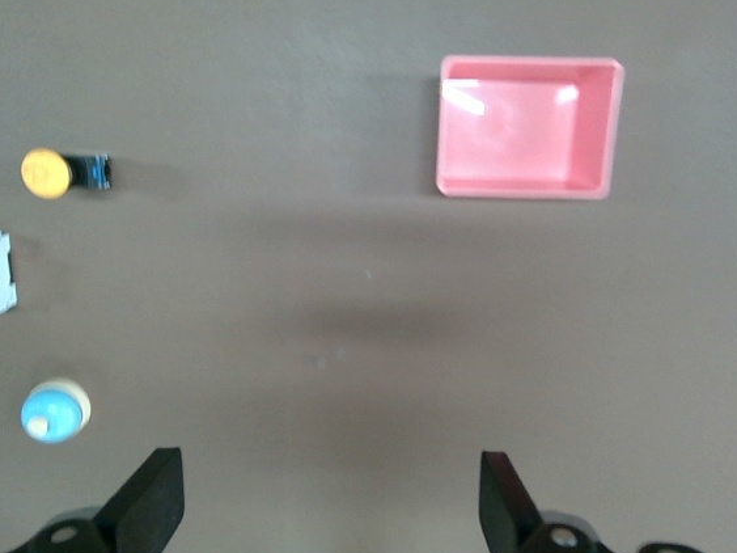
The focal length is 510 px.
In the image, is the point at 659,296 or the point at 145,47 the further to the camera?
the point at 659,296

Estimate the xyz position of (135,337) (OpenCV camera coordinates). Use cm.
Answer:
(-24.8, 6.5, 53.6)

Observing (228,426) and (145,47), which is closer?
(145,47)

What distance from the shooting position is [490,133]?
1.583 ft

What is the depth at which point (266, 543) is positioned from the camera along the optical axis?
60.1 cm

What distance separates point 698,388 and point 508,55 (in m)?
0.41

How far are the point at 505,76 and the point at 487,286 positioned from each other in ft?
0.66

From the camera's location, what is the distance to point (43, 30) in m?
0.46

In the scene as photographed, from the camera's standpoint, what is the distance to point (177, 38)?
0.47 metres

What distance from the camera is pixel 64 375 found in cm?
54.7

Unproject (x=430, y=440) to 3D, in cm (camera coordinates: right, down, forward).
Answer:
(6.9, 18.4, 56.6)

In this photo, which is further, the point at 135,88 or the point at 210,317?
the point at 210,317

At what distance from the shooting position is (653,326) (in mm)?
533

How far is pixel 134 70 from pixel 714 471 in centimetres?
75.2

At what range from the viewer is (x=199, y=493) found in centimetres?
58.4

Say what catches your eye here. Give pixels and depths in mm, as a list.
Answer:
- yellow button (49,173): 419 mm
- pink box (530,126): 481 mm

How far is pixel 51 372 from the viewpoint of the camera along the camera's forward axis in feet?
1.79

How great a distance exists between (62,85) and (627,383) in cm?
64.8
